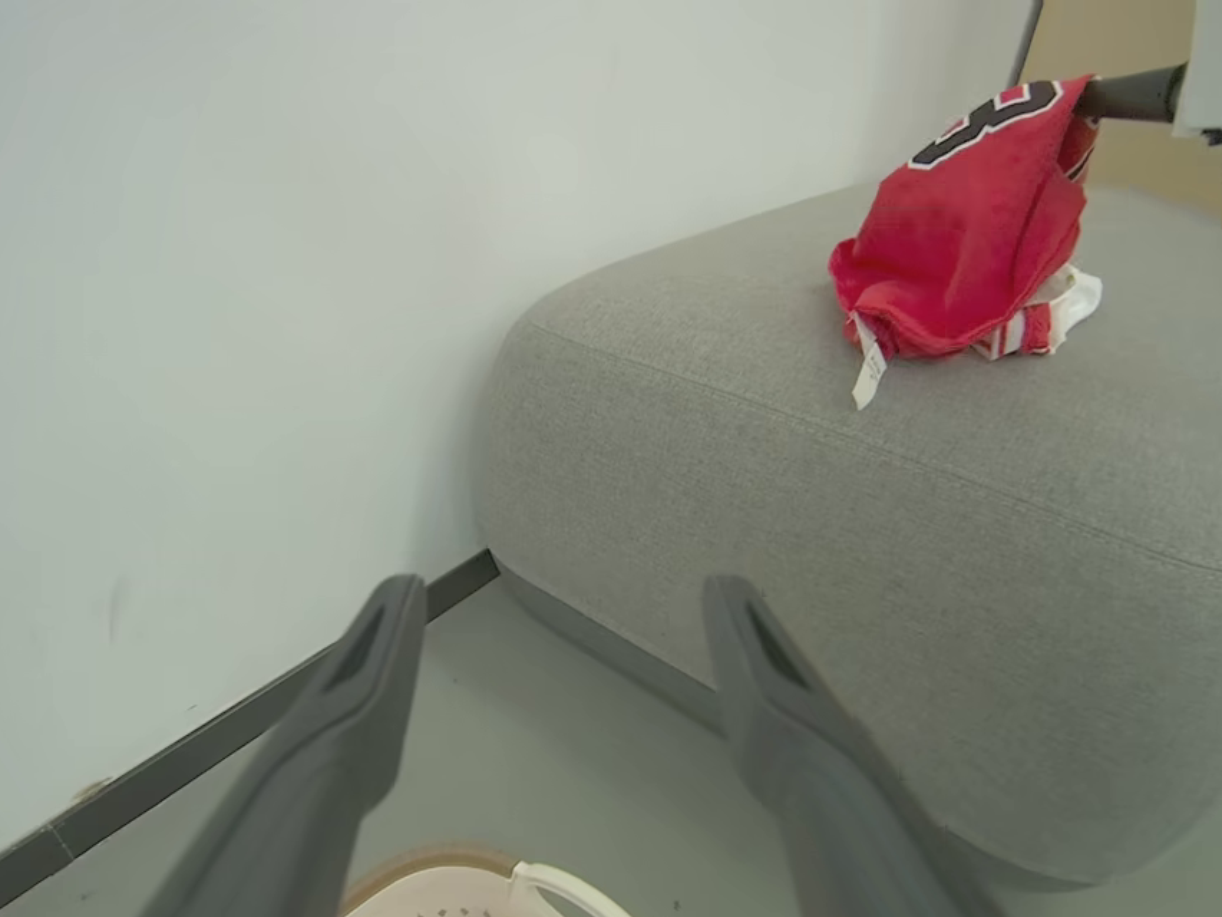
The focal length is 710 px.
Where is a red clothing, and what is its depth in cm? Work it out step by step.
Position in the image: (970, 231)
Edge pixels: (924, 148), (1035, 290)
Size in pixels = √((1035 − 924)² + (290 − 148)²) = 180 px
Real size ≈ 10.4 cm
Distance = focal length × real size ÷ size in pixels = 710 × 10.4 ÷ 180 = 41.0 cm
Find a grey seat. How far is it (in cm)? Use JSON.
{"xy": [1027, 540], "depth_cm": 36.7}
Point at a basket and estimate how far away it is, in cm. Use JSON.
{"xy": [453, 909], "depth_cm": 38.5}
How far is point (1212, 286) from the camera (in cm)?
59.7
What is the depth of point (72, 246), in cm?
36.2
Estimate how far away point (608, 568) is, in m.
0.550
